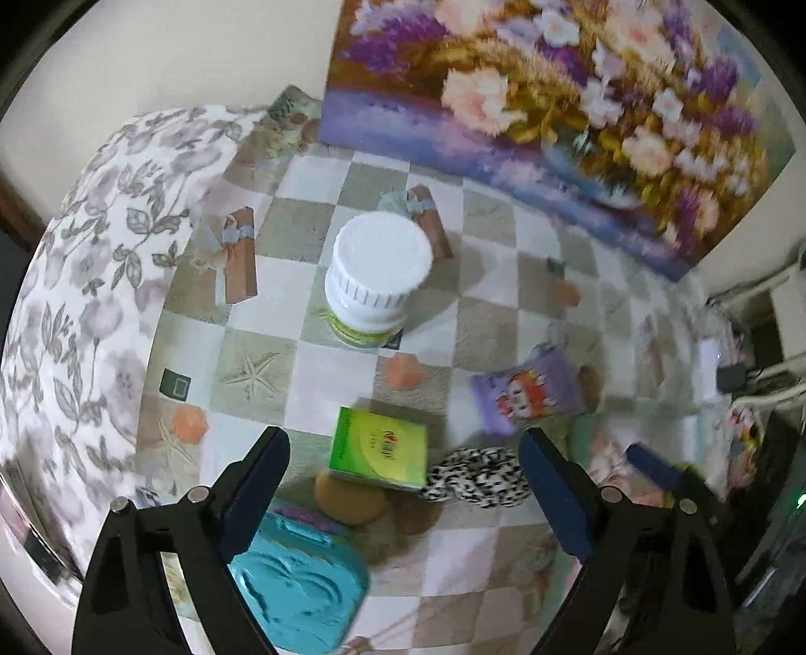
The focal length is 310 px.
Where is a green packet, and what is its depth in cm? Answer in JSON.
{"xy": [376, 449], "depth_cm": 18.9}
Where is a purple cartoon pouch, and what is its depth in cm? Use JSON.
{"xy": [513, 399], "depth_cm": 23.3}
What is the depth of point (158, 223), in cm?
21.9
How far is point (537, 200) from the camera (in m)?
0.316
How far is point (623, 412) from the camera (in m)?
0.280
